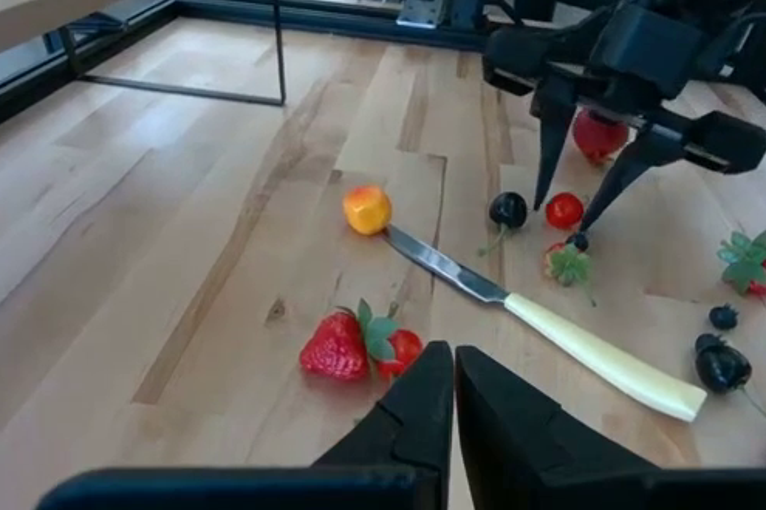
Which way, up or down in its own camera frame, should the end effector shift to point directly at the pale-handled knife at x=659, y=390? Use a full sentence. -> It has to go down to point at the pale-handled knife.
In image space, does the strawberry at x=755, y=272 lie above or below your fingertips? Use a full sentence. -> In the image, the strawberry at x=755, y=272 is above the fingertips.
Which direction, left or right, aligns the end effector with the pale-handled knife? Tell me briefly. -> Right, as far as I can tell.
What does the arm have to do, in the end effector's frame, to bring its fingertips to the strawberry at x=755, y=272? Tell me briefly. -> You'd move 20.6 centimetres right, 4.8 centimetres down and 19.6 centimetres forward.
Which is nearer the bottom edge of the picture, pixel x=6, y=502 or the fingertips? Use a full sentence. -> Pixel x=6, y=502 is nearer the bottom of the picture than the fingertips.
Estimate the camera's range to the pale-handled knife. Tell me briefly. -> That's 24.1 centimetres.
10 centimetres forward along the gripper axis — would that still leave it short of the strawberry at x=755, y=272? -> Yes
